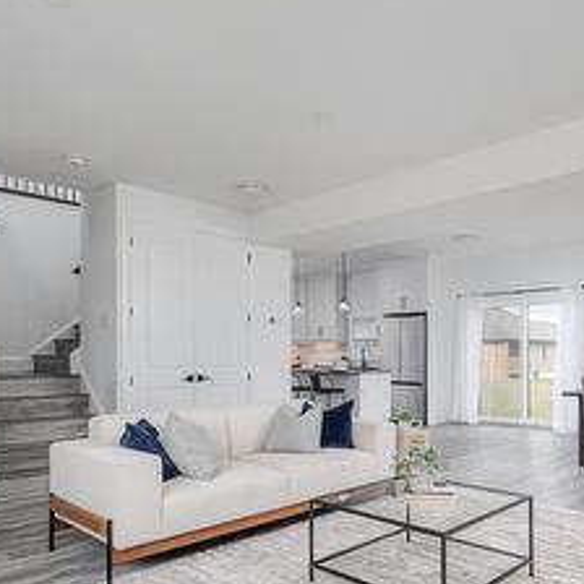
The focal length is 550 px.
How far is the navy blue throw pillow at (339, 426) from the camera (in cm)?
435.9
